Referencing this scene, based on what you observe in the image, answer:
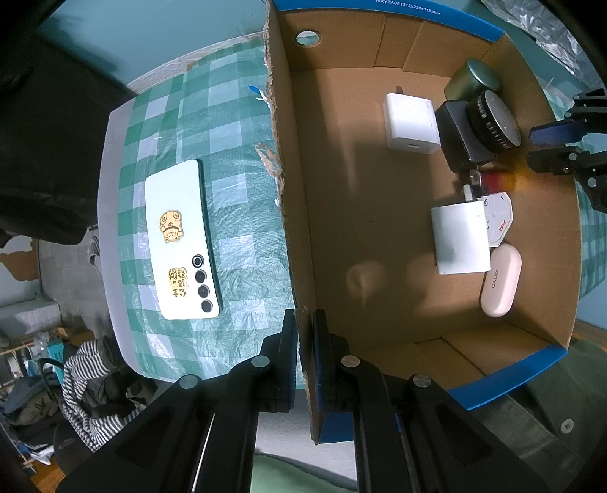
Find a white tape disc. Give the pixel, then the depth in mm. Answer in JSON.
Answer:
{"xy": [498, 224], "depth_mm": 166}

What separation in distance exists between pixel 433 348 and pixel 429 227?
0.373 feet

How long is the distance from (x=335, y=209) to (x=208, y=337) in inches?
7.06

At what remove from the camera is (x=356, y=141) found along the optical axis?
0.194 meters

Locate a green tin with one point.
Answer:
[472,77]

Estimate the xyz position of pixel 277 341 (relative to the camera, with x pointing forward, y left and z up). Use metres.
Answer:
(0.095, 0.011, -0.037)

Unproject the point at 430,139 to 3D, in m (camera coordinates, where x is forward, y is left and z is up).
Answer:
(0.162, -0.112, 0.101)

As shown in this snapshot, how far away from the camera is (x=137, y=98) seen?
8.25 inches

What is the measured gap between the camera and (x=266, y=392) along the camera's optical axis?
0.069 metres

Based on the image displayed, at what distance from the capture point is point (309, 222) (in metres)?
0.200

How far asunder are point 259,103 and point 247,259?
15.9 cm

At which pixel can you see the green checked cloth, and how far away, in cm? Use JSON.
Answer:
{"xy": [235, 132], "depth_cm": 20.3}

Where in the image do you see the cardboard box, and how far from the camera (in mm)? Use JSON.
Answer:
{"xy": [341, 189], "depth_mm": 197}

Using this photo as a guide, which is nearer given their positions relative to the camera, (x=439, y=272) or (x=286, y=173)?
(x=286, y=173)

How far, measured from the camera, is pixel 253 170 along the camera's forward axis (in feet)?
0.670

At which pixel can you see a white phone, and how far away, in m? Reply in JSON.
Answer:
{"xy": [180, 241], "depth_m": 0.209}

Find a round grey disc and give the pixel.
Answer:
(493, 121)

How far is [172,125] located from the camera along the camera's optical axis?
8.18 inches

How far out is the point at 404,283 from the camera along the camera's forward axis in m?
0.198

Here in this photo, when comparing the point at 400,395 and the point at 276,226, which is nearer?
the point at 400,395

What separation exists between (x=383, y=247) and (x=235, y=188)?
147mm

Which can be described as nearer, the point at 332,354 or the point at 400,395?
the point at 400,395

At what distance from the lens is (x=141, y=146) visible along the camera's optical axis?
8.37 inches
